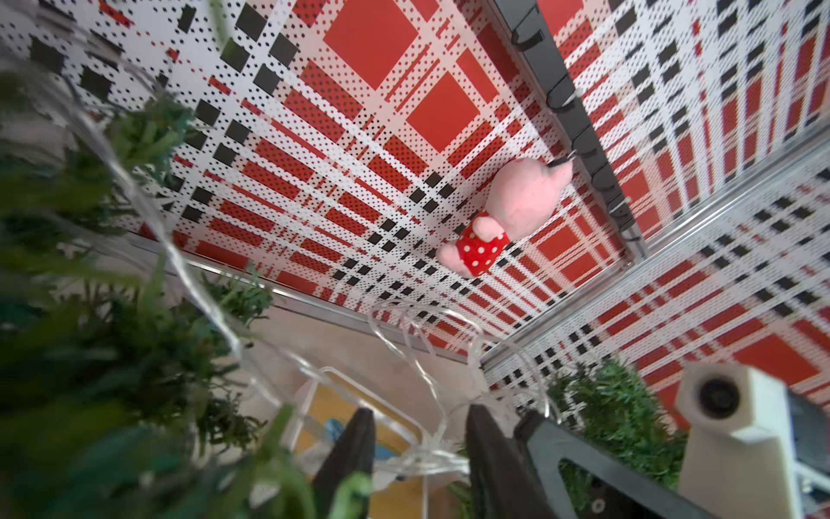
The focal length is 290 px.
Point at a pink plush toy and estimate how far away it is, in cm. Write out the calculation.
Position in the image: (528, 184)
Edges: (487, 198), (532, 233)
Span in the image = √((532 - 487)² + (233 - 198)²) = 57 px
Physical span ≈ 7.4 cm
Depth = focal length × physical span / span in the image = 290 × 7.4 / 57 = 37.6 cm
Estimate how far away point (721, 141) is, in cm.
49.5
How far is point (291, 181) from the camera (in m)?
0.384
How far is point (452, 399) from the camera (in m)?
0.597
